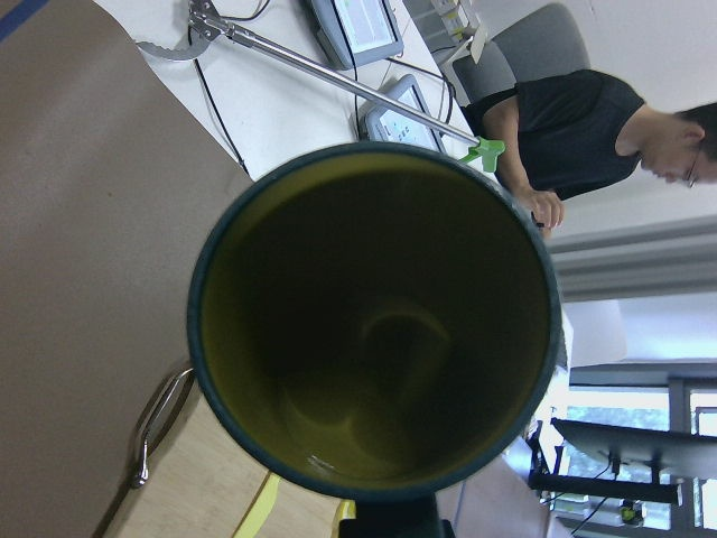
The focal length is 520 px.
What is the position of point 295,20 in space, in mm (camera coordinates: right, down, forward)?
(-95, -375, 777)

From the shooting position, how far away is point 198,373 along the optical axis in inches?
3.98

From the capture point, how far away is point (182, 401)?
17.07 inches

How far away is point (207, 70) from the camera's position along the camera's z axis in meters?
0.63

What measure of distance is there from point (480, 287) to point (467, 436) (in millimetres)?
40

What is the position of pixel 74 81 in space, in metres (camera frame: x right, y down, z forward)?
(-0.214, -0.143, 0.390)

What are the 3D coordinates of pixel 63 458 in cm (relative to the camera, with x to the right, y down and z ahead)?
(-20.2, 12.8, 35.5)

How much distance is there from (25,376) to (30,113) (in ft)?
0.59

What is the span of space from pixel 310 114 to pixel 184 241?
0.40 m

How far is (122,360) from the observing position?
397 mm

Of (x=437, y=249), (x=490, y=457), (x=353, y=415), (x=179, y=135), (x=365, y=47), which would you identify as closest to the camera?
(x=490, y=457)

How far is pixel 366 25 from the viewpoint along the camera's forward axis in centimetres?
87.6

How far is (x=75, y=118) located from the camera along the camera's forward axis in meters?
0.39

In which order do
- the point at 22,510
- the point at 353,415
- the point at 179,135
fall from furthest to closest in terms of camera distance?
1. the point at 179,135
2. the point at 22,510
3. the point at 353,415

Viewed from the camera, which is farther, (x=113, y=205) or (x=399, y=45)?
(x=399, y=45)

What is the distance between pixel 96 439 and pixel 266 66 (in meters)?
0.53

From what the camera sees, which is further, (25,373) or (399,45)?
(399,45)

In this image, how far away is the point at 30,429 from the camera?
13.41 inches

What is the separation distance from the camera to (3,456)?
326mm

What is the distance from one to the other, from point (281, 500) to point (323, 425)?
0.36 metres

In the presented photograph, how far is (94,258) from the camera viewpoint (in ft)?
1.27

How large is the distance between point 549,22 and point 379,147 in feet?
6.42

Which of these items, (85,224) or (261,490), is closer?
(85,224)
